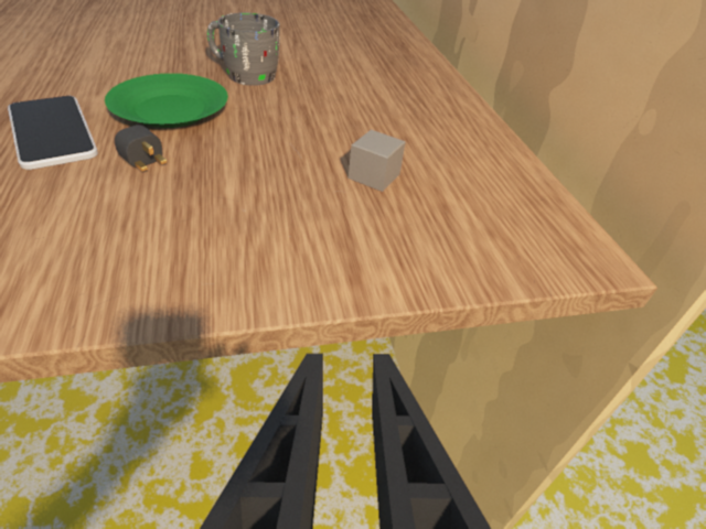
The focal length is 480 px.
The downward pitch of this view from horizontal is 43°.
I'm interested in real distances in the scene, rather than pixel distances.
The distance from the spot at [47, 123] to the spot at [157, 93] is 13.9 cm.
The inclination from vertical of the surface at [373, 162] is 0°.
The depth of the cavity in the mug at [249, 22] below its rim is 7.1 cm.
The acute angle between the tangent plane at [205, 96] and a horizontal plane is 28°.
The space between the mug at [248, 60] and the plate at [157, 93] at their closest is 4.5 cm.
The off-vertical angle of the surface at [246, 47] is 2°.
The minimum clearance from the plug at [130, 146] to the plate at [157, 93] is 2.3 cm.
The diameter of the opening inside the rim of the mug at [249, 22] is 7.9 cm.
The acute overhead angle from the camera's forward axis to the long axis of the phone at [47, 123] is 36°.
